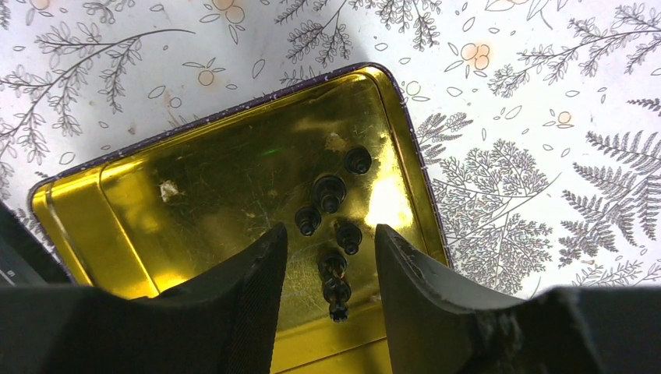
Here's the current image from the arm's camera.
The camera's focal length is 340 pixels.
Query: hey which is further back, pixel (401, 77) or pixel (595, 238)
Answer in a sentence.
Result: Pixel (595, 238) lies farther out.
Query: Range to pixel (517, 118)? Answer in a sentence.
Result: It's about 19.9 cm away.
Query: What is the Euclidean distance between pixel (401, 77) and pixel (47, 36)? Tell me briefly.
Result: Close to 19.1 cm.
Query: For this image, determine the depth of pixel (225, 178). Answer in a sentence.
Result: It's roughly 19.5 cm from the lens.
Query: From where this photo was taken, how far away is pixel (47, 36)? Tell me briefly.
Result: Looks like 17.6 cm.
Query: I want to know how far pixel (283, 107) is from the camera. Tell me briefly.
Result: About 18.7 cm.
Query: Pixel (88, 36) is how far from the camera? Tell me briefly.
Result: Estimated at 17.7 cm.
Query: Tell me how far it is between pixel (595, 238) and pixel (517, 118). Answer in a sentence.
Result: They're about 10.1 cm apart.
